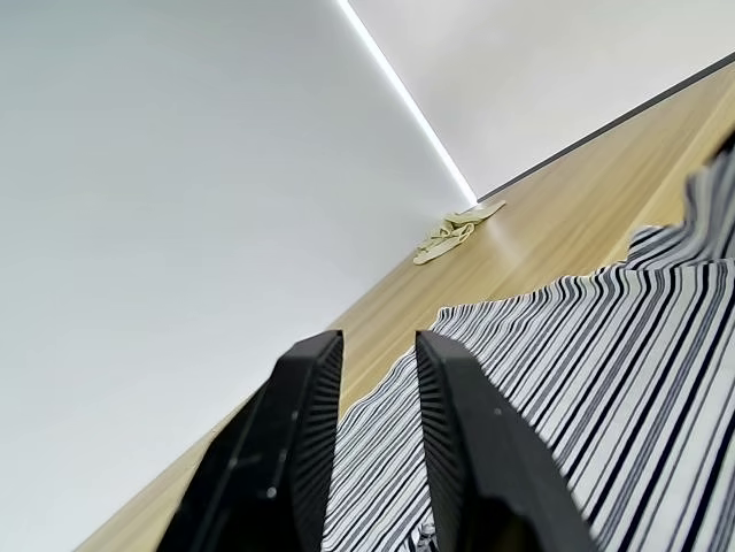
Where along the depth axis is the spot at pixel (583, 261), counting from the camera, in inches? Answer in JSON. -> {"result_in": 13.7}
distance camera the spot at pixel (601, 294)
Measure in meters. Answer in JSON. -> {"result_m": 0.280}
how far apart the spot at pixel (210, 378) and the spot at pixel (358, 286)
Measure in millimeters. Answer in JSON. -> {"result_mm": 368}
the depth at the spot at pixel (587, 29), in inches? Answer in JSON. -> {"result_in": 26.0}
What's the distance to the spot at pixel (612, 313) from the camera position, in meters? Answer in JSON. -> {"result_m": 0.256}
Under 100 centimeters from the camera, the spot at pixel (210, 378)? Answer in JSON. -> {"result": true}
